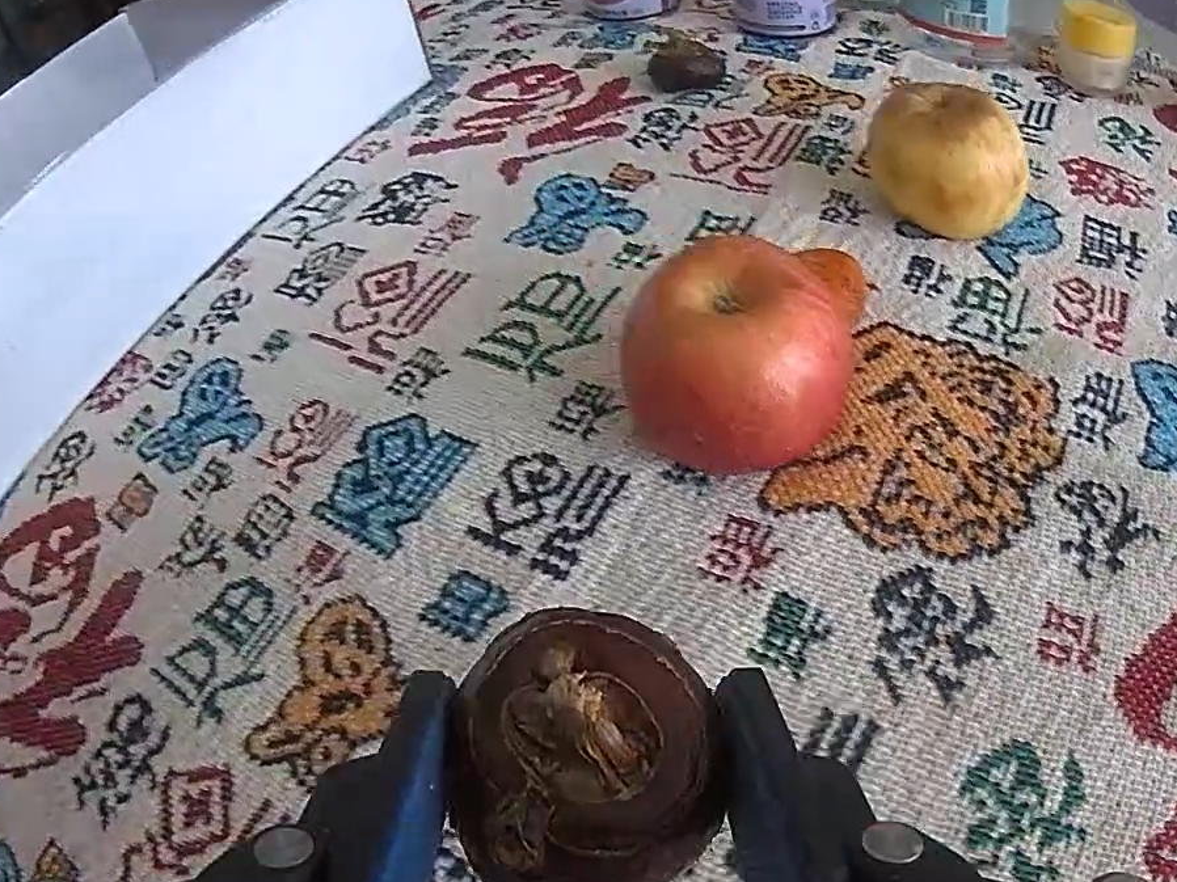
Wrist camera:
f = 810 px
Prompt: need width of the red apple
Give it in cm.
Response: 6.4 centimeters

Prompt: Pick the nearer of the red apple and the yellow fruit at (948, 160).
Response: the red apple

Prompt: Which is the closer of the two, the dark brown round fruit at (583, 773) or the small yellow-lidded jar?
Response: the dark brown round fruit

